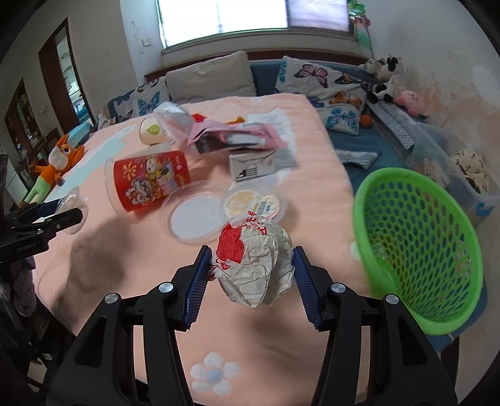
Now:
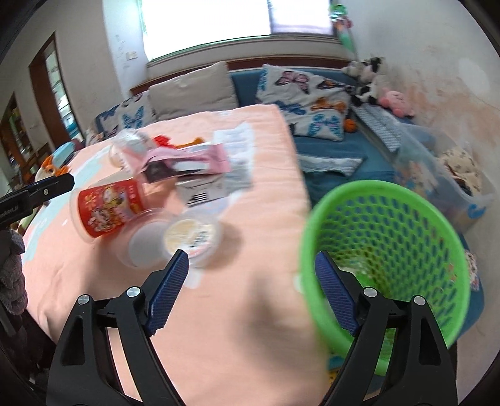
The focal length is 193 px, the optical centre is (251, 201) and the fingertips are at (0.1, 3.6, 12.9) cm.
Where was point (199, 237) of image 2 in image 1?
[261, 206]
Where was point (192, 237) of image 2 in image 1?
[254, 206]
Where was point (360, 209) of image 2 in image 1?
[388, 194]
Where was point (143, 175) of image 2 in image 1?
[193, 146]
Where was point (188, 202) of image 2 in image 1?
[238, 176]
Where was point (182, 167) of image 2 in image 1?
[238, 140]
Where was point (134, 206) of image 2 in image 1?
[180, 178]
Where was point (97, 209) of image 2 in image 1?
[138, 179]
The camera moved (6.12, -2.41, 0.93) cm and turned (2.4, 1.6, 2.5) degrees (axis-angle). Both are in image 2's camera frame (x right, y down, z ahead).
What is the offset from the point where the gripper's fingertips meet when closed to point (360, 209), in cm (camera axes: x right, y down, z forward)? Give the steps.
Match in image 1: (388, 194)
Lens distortion: too large to triangulate
Depth ≈ 27.4 cm
Right of the camera ≈ 17.4 cm
Down from the camera ≈ 1.3 cm
From the fingertips = (right, down, depth) − fingertips = (17.4, 1.3, 27.4) − (0.1, 3.6, 12.9) = (17.3, -2.3, 14.5) cm
If I closed now, would that point be between the fingertips? no
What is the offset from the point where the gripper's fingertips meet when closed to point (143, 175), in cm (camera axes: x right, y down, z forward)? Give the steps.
Match in image 1: (193, 146)
Lens distortion: too large to triangulate
Depth ≈ 22.5 cm
Right of the camera ≈ -14.3 cm
Down from the camera ≈ -3.4 cm
From the fingertips = (right, down, depth) − fingertips = (-14.3, -3.4, 22.5) − (0.1, 3.6, 12.9) = (-14.4, -7.0, 9.6) cm
If I closed now, would that point be between the fingertips? no
